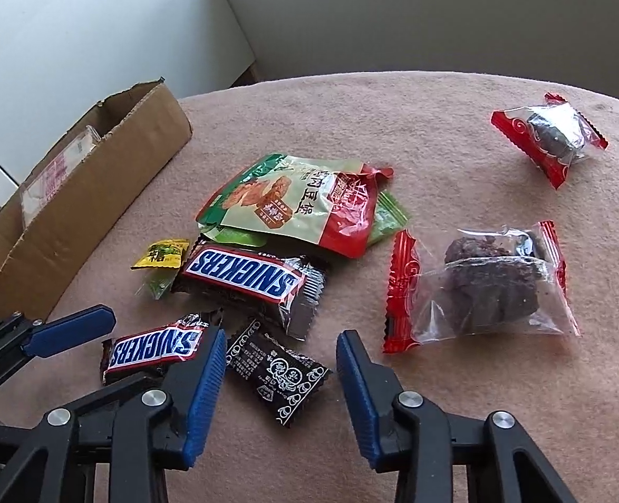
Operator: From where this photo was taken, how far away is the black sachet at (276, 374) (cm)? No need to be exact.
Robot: Approximately 12 centimeters.
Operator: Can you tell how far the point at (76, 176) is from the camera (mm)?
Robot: The depth is 187 millimeters.
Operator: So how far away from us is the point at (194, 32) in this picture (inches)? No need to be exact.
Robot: That's 21 inches.
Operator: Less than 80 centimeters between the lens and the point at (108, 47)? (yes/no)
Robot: Yes
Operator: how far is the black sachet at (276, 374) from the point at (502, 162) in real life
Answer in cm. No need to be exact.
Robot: I get 17 centimeters.
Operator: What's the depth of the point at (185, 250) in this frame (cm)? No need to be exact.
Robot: Looks like 19 centimeters.
